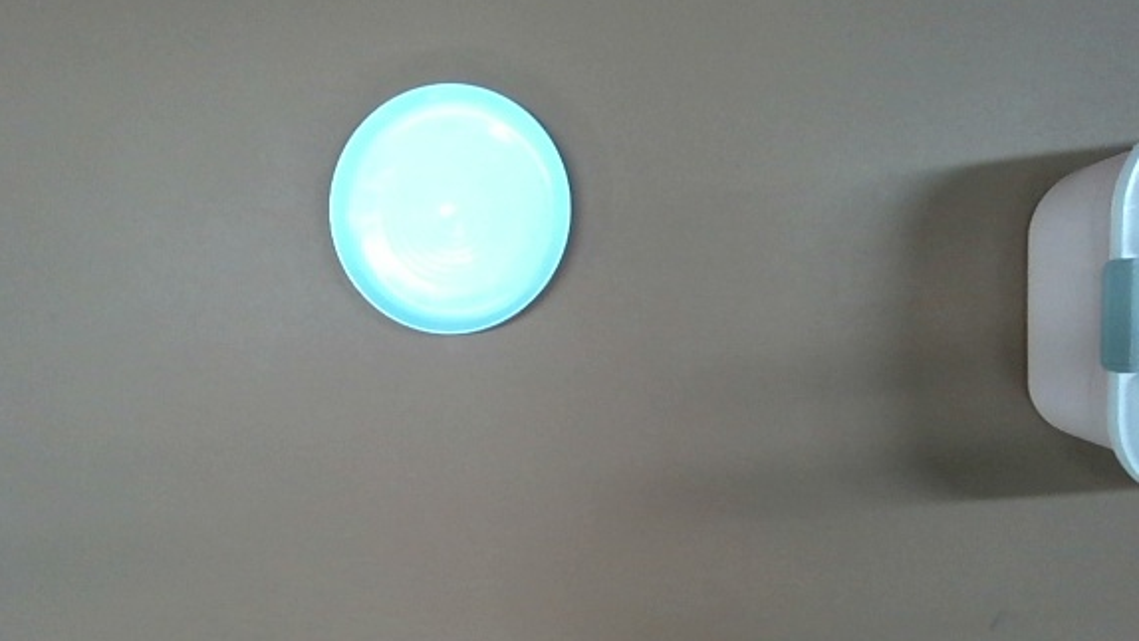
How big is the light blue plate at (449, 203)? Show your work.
True span ~ 18.5 cm
Opposite edges: (450, 84), (450, 332)
Span in the image = 332 - 84 = 248 px
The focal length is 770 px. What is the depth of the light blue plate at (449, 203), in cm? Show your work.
Depth = focal length * true span / span in the image = 770 * 18.5 / 248 = 57.4 cm
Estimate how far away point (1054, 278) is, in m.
0.524
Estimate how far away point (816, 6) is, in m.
0.558
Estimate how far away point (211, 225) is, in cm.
61.6
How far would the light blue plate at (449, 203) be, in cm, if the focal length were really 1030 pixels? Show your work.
Depth = focal length * true span / span in the image = 1030 * 18.5 / 248 = 76.8 cm
